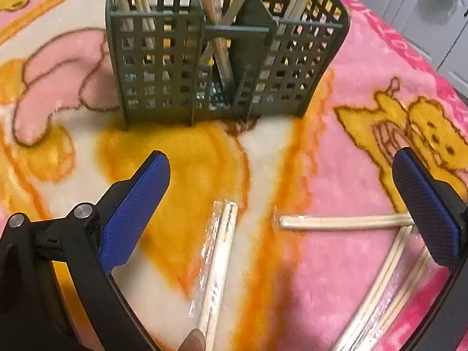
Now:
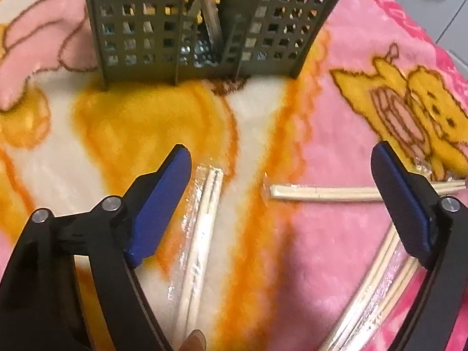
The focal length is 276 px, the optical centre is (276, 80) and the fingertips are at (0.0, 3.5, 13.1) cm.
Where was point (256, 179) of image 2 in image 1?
[267, 211]
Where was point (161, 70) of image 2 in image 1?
[178, 113]
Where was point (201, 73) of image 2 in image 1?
[215, 115]
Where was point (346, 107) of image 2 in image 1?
[349, 142]
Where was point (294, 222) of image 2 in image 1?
[301, 248]
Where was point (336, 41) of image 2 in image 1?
[339, 79]
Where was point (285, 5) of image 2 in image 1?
[291, 53]
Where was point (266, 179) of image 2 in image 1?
[276, 211]
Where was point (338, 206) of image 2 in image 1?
[341, 234]
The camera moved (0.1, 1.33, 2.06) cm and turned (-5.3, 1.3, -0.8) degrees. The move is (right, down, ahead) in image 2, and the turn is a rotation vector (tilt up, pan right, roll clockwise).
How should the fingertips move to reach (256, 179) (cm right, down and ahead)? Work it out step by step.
Match in image 1: (267, 211)
Lens distortion: too large to triangulate
Depth by eye ≈ 17.6 cm
Right of the camera ≈ -1.3 cm
Down from the camera ≈ 6.6 cm
Offset = (right, down, depth) - fingertips = (-1.3, 6.6, 17.6) - (0.0, 3.5, 13.1) = (-1.3, 3.1, 4.5) cm
Between the fingers? no
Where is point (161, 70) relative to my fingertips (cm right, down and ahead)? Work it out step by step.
Match in image 1: (178, 113)
Lens distortion: too large to triangulate
Depth by eye ≈ 19.8 cm
Right of the camera ≈ -8.8 cm
Down from the camera ≈ -0.7 cm
Offset = (right, down, depth) - fingertips = (-8.8, -0.7, 19.8) - (0.0, 3.5, 13.1) = (-8.8, -4.2, 6.7) cm
Between the fingers? no
